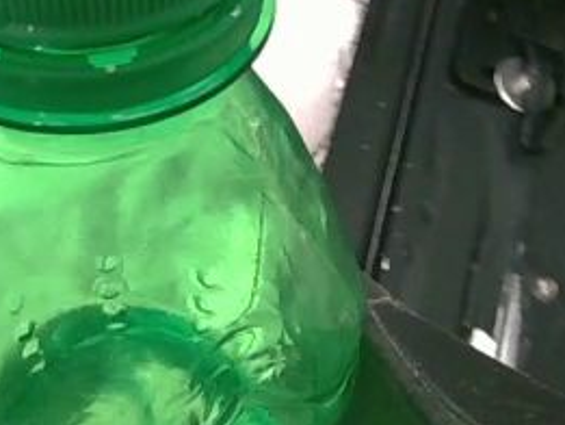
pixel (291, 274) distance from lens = 9.1cm
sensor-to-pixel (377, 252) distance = 38.4cm
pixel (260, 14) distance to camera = 7.8cm
